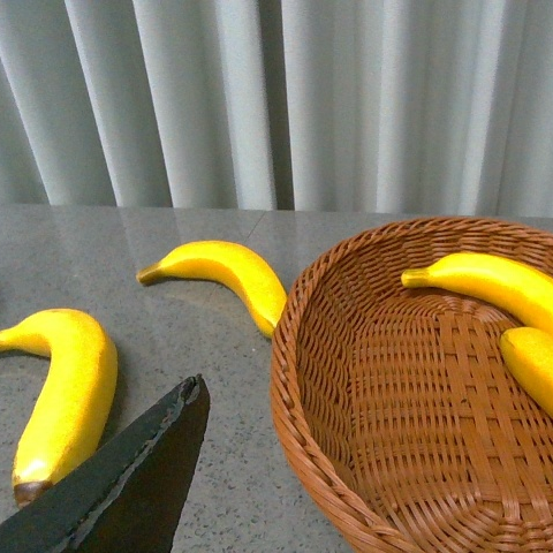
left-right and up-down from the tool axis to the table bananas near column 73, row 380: left 175 millimetres, down 123 millimetres
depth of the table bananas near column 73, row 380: 281 millimetres
